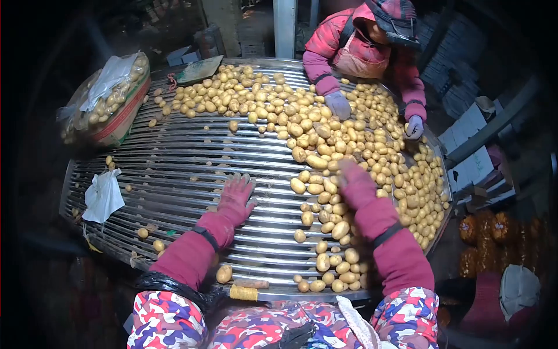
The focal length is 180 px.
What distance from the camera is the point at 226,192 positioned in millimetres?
504

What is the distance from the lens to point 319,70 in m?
0.601

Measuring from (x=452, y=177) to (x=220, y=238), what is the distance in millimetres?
1747

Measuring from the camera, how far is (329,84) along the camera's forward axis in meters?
0.596

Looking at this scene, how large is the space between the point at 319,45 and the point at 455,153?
1.063 m

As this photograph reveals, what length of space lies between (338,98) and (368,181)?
393 millimetres

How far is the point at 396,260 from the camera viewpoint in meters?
0.293

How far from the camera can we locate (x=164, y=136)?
0.590 metres

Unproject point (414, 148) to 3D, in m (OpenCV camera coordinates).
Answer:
(0.567, -0.209, 0.655)

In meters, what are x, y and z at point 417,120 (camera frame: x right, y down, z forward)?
(0.473, -0.275, 0.506)

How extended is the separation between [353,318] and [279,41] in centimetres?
107.4

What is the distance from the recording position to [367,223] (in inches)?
14.26

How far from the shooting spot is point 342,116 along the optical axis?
24.73 inches

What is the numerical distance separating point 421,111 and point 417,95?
96mm

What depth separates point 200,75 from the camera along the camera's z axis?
67.0 cm

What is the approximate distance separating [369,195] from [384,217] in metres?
0.070

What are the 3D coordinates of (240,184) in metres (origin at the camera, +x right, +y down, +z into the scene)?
(-0.152, -0.030, 0.523)

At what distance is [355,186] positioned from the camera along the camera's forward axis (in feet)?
1.370
